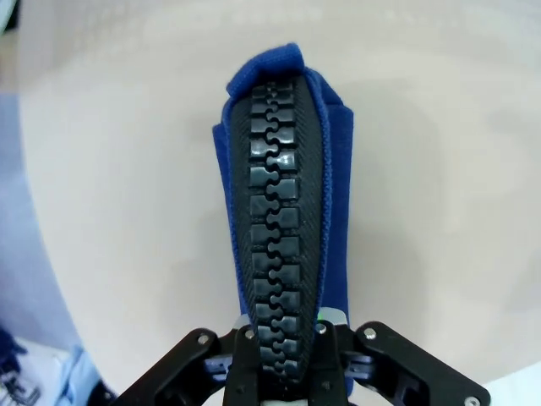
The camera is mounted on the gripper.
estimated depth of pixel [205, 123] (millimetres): 183
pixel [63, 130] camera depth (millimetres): 186
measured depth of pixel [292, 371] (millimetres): 81
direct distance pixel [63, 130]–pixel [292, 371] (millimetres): 219
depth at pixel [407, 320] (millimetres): 219
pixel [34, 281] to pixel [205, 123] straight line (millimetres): 1843
